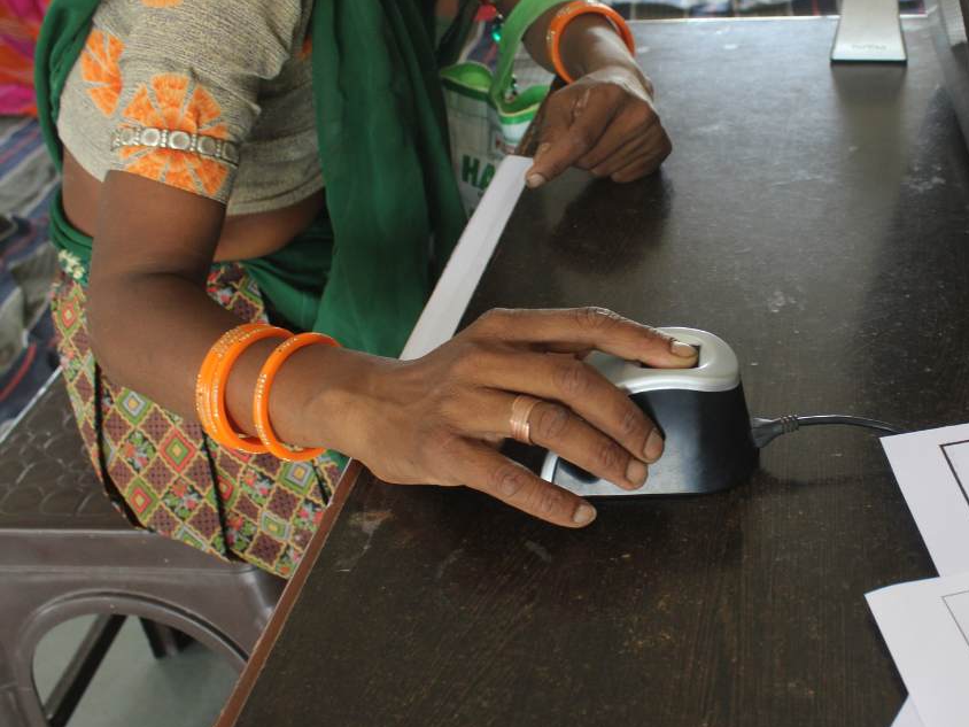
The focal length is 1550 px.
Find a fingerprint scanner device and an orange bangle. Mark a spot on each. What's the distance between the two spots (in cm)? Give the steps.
Fingerprint scanner device: at (682, 423), depth: about 67.9 cm
Orange bangle: at (265, 391), depth: about 75.2 cm
Difference in the image plane: about 19.8 cm
Depth difference = 75.2 - 67.9 = 7.3 cm
Distance = sqrt(difference in the image plane^2 + depth difference^2) = sqrt(19.8^2 + 7.3^2) = 21.1 cm
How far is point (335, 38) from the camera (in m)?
0.938
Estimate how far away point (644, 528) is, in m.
0.679
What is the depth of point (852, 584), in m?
0.647
